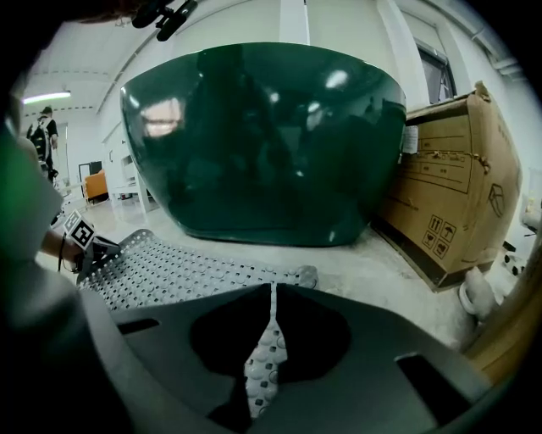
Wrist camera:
Please report the distance between the lens and pixel [312, 204].
I'd say 32.6 centimeters.
Depth reading at pixel [199, 230]?
That's 42.1 centimeters.
Which of pixel [274, 225] or pixel [382, 233] is the shorter distance from the camera?
Closer: pixel [274, 225]
